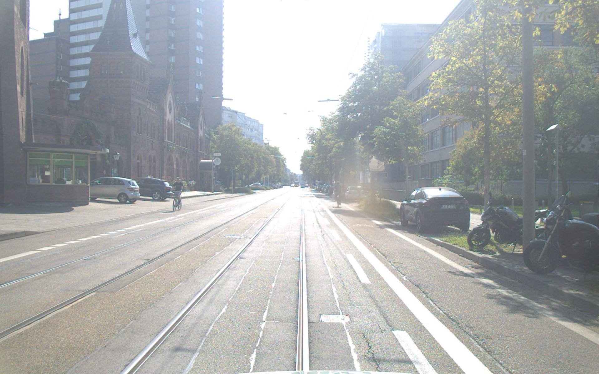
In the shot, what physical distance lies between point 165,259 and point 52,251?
286 cm

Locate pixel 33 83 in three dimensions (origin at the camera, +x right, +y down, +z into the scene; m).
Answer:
(-16.62, -5.87, 30.91)

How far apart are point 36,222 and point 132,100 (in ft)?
90.6

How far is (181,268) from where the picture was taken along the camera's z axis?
9006 mm

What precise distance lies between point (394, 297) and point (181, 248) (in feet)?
20.8

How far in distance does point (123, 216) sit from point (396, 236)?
13996 mm

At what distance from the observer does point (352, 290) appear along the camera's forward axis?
743 cm

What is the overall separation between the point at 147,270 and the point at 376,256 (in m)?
4.85

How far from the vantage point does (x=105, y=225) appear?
18956mm

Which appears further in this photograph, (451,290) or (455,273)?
(455,273)

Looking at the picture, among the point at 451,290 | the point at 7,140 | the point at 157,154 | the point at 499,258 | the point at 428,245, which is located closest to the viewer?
the point at 451,290

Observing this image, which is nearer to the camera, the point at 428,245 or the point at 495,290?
the point at 495,290

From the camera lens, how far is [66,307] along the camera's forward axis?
246 inches

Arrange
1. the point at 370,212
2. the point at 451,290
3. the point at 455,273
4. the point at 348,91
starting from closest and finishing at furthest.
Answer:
the point at 451,290, the point at 455,273, the point at 370,212, the point at 348,91

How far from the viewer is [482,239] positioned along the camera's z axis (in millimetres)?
12514

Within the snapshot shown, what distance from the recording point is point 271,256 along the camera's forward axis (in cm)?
1062

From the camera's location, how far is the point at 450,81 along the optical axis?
45.9 feet

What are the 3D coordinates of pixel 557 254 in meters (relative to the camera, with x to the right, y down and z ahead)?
(4.49, 1.19, 8.93)

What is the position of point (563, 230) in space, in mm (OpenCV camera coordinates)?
(4514, 776, 8789)

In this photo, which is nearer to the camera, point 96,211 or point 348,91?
point 96,211

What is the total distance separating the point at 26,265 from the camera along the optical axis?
920cm

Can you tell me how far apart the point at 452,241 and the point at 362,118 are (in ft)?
71.7

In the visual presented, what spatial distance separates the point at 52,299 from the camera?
657 cm
